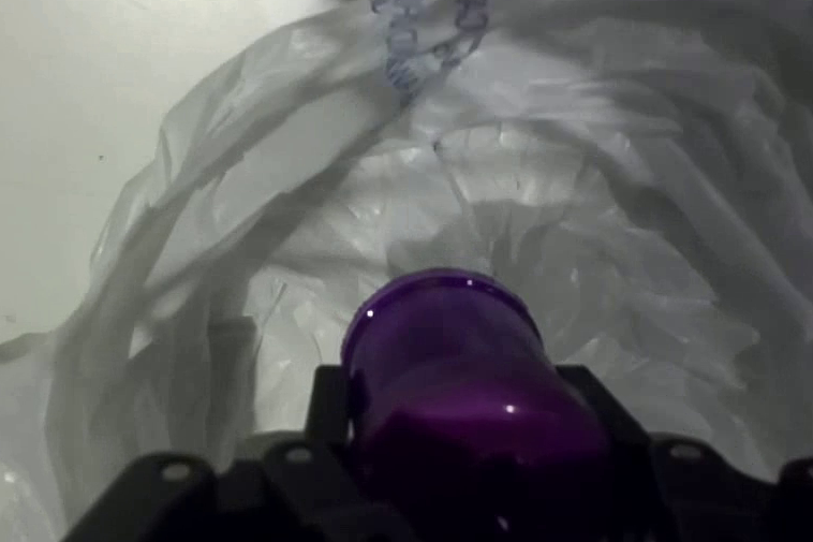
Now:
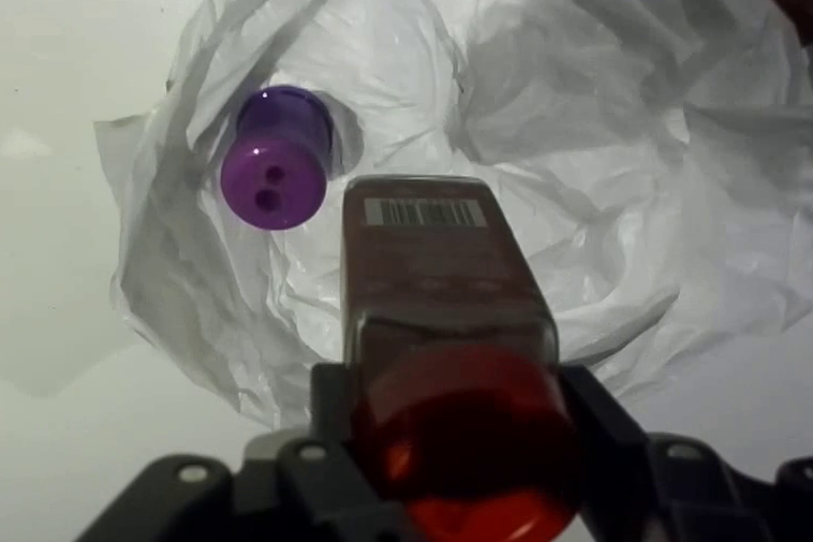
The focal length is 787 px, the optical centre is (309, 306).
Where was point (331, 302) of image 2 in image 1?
out of view
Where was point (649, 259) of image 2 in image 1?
out of view
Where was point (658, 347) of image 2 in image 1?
out of view
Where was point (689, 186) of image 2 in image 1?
hidden
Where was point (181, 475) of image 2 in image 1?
on the gripper
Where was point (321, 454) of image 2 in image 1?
on the gripper
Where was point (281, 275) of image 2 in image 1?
hidden
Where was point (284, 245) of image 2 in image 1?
hidden
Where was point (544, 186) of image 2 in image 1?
hidden
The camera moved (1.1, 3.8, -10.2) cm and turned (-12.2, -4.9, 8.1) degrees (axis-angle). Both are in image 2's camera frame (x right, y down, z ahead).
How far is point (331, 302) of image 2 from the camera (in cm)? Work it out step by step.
Match in image 1: out of view, so can't triangulate
Estimated depth ≈ 41.0 cm
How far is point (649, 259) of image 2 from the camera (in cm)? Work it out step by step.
Match in image 1: out of view, so can't triangulate
Estimated depth ≈ 36.1 cm
